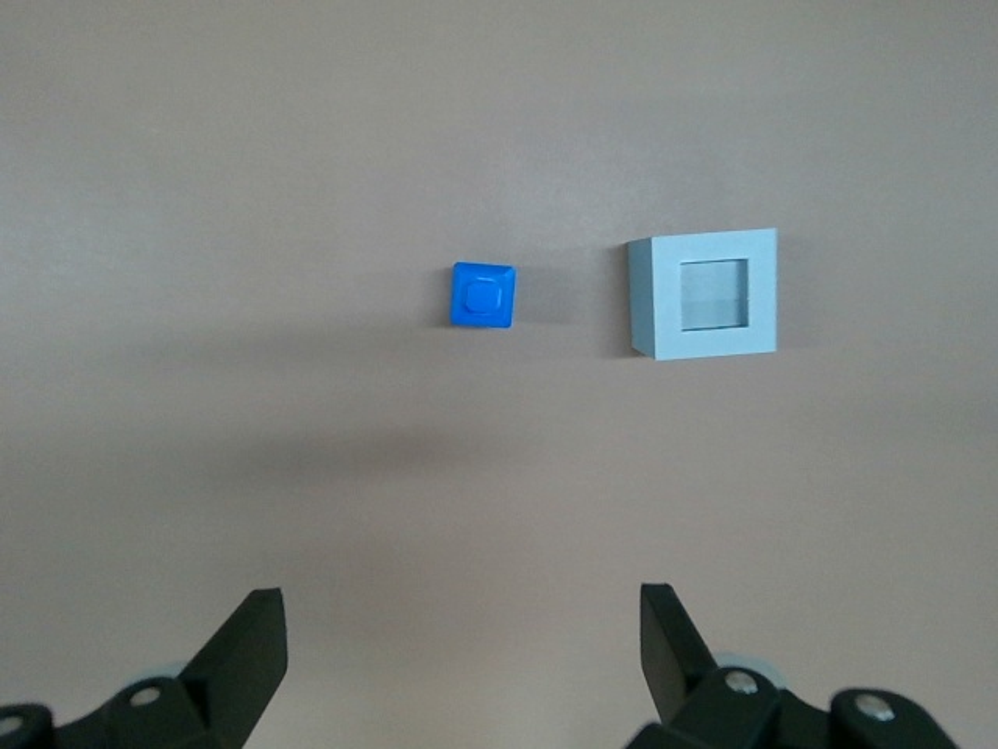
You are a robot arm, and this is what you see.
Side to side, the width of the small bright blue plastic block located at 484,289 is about 4.5 centimetres.
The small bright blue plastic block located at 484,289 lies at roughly 43.6 centimetres from the camera.
